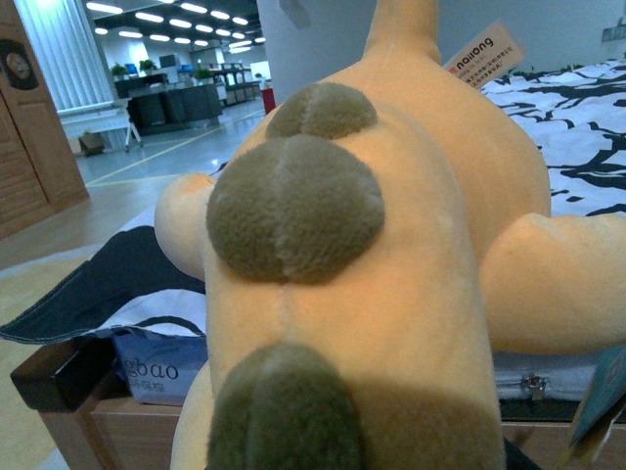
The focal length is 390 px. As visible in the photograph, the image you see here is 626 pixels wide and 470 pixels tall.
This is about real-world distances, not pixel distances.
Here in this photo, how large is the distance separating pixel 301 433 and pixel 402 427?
1.7cm

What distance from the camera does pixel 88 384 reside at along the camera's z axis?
329 millimetres

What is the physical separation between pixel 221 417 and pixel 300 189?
0.132 feet

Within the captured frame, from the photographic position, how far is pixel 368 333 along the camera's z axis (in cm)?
6.6

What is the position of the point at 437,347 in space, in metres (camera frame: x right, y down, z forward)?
(0.022, 0.019, 0.068)

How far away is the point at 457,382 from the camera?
67mm

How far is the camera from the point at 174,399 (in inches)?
12.19

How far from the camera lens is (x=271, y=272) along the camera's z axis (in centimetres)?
6.8

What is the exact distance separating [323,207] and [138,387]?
1.029ft

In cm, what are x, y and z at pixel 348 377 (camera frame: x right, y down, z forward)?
(0.6, 2.3, 6.4)

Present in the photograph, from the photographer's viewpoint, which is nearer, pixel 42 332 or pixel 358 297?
pixel 358 297

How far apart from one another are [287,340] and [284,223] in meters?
0.020

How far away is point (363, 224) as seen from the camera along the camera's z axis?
6.9cm

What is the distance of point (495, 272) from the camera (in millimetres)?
106

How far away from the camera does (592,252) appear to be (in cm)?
10.5

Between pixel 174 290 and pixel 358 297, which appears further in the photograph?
pixel 174 290

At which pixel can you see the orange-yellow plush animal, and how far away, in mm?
[392,255], 71 mm

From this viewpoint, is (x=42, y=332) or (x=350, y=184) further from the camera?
(x=42, y=332)
